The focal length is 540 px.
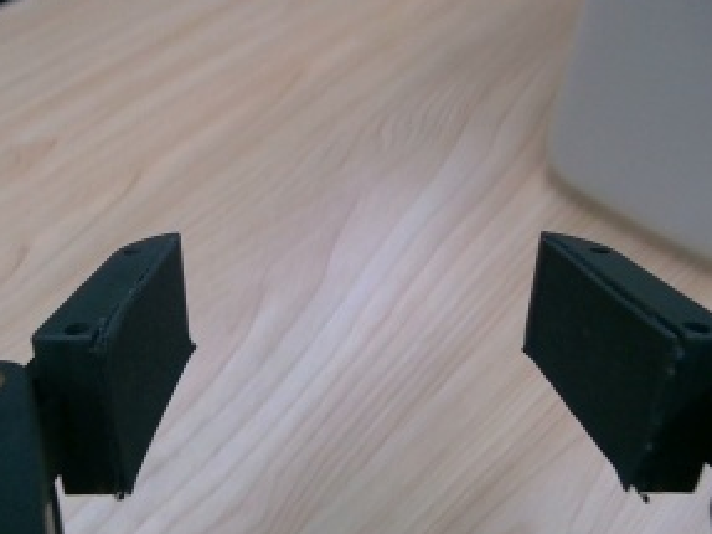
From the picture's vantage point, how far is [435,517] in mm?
169

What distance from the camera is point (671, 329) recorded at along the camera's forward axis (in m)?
0.076

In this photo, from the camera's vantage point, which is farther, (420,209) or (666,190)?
(420,209)

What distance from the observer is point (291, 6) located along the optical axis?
353 millimetres

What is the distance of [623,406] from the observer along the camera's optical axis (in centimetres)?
8.3

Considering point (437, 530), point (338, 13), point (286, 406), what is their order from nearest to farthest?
1. point (437, 530)
2. point (286, 406)
3. point (338, 13)

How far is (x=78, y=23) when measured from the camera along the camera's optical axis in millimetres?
359

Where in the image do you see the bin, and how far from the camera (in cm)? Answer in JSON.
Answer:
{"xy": [710, 103], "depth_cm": 18.3}

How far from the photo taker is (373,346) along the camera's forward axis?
0.204 m

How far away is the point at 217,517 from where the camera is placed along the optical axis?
171 mm

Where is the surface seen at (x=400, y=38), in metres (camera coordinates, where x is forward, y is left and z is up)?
(0.323, -0.026, 0.137)

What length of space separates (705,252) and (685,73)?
0.231ft

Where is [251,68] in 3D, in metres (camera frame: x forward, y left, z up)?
(0.313, 0.062, 0.117)

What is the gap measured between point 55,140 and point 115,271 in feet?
0.797

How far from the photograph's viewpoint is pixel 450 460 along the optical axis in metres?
0.179

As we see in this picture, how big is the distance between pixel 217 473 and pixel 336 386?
0.050m

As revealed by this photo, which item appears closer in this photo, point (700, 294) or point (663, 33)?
point (663, 33)

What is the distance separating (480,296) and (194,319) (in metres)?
0.114
